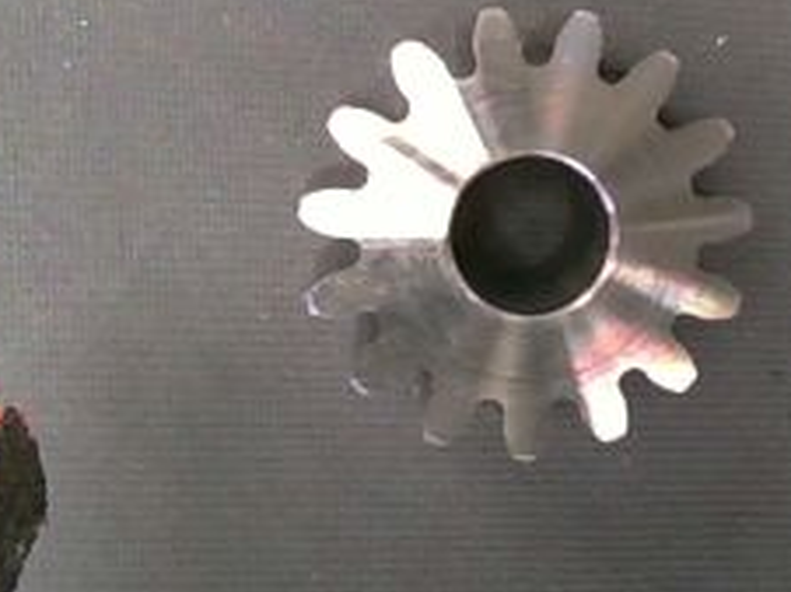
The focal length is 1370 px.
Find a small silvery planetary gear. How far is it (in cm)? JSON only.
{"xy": [530, 218], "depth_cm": 13.1}
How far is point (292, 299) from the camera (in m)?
0.143
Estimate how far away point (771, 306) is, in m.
0.152
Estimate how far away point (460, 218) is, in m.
0.128
